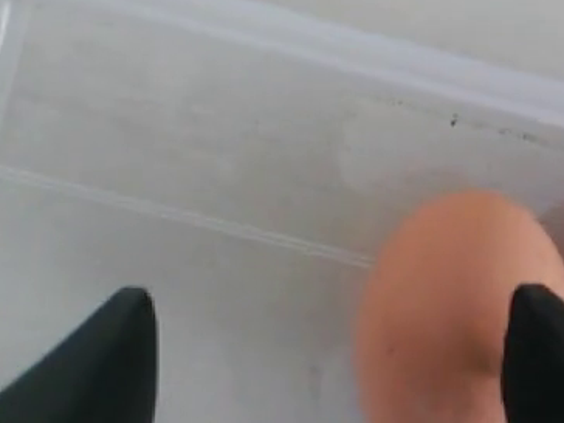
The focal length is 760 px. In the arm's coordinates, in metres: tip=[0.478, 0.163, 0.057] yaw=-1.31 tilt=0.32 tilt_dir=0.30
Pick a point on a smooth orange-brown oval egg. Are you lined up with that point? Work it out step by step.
Smooth orange-brown oval egg: at (450, 270)
Going straight down, the gripper lands at: (334, 264)
Offset right in the image ≈ 0.021 m
Offset up in the image ≈ 0.008 m
Image right, in the arm's axes = (cos(yaw), sin(yaw)) = (cos(-1.31), sin(-1.31)) = (0.258, -0.966)
Image up, in the arm's axes = (-sin(yaw), cos(yaw)) = (0.966, 0.258)
Move = offset right · image right + offset up · image up = 0.021 · (0.258, -0.966) + 0.008 · (0.966, 0.258) = (0.013, -0.018) m
New position = tip + move = (0.478, 0.163) + (0.013, -0.018) = (0.491, 0.145) m
Distance to move = √(0.013² + (-0.018)²) = 0.022 m
Lined up (within 0.02 m)? 0.022 ≥ 0.02, so no
